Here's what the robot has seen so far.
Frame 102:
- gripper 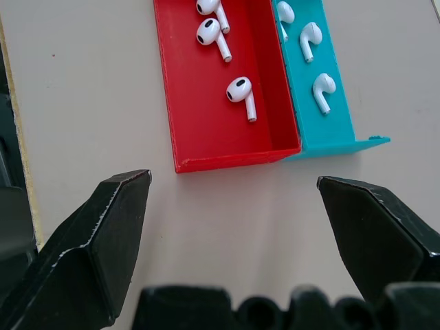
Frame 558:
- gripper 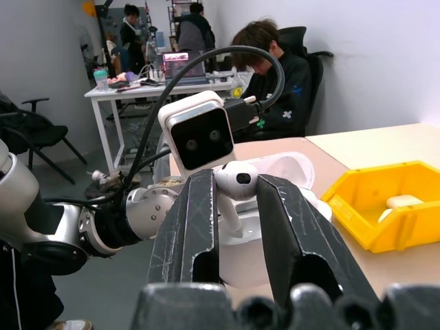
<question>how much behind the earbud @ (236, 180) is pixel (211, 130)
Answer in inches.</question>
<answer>3.5 in</answer>
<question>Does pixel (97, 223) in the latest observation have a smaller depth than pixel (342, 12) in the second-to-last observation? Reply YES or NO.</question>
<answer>NO</answer>
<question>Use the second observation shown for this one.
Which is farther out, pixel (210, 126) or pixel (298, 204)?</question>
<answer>Pixel (210, 126)</answer>
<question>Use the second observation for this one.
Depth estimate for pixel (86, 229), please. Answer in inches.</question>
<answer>11.3 in</answer>
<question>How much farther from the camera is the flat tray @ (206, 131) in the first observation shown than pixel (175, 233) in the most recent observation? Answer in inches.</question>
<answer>4.7 in</answer>
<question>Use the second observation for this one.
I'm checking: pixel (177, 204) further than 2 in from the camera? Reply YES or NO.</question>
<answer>YES</answer>
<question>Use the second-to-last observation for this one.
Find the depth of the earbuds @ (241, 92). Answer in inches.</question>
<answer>7.3 in</answer>
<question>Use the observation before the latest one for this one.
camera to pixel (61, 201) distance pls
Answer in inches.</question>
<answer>6.0 in</answer>
